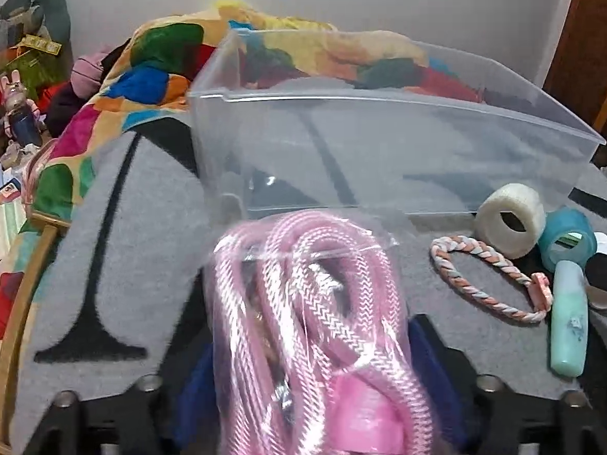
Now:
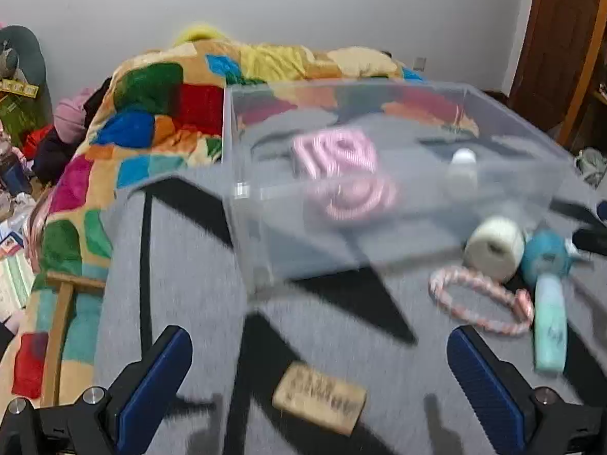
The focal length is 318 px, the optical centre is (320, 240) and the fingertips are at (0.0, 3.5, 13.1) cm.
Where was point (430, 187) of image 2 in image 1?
[440, 146]
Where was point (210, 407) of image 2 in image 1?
[141, 354]
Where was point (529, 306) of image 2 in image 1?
[548, 291]
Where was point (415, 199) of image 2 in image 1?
[421, 157]
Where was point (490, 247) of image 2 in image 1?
[506, 214]
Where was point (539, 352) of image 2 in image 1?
[555, 346]
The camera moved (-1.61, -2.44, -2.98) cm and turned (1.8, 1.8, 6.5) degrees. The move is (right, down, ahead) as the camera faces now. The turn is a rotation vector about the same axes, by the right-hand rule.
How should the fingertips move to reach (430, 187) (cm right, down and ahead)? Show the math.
Same point in image 1: (440, 146)
Lens distortion: too large to triangulate
Depth: about 16.6 cm
Right of the camera: about 6.1 cm
Down from the camera: about -2.9 cm
From the fingertips = (right, down, depth) - fingertips = (6.1, -2.9, 16.6) - (0.0, 3.5, 13.1) = (6.1, -6.4, 3.5) cm
Is that point where the fingertips would close? no
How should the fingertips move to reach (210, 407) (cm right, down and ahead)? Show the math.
Same point in image 1: (141, 354)
Lens distortion: too large to triangulate
Depth: about 13.4 cm
Right of the camera: about -5.4 cm
Down from the camera: about 8.3 cm
From the fingertips = (right, down, depth) - fingertips = (-5.4, 8.3, 13.4) - (0.0, 3.5, 13.1) = (-5.4, 4.8, 0.3) cm
Is that point where the fingertips would close? no
